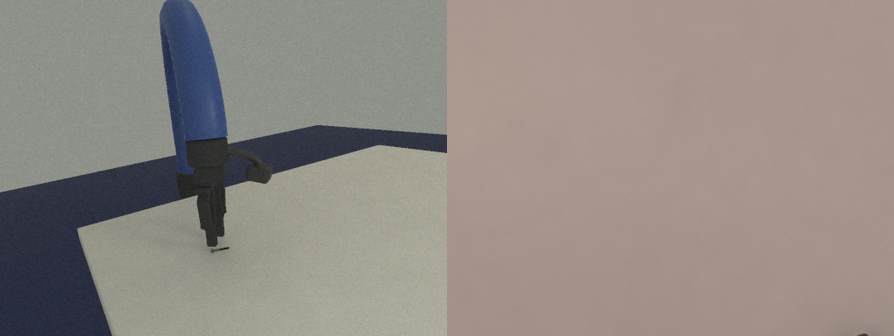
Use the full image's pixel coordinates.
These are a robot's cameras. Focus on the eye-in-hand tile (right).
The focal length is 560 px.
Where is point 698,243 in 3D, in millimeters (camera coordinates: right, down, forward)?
(6, 15, 114)

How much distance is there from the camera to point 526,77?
11.2 cm

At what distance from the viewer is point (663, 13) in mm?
108

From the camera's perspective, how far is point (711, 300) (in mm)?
116

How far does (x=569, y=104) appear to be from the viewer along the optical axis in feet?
0.368

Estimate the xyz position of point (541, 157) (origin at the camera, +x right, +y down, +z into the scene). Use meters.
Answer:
(-0.025, -0.002, 0.114)

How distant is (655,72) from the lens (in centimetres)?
11.0

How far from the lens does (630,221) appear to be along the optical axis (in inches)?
4.52

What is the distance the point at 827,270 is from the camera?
114 millimetres

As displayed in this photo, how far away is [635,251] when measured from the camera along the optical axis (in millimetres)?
116

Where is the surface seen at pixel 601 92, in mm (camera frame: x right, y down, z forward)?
(-13, -14, 111)

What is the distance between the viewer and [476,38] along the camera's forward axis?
11.1 centimetres
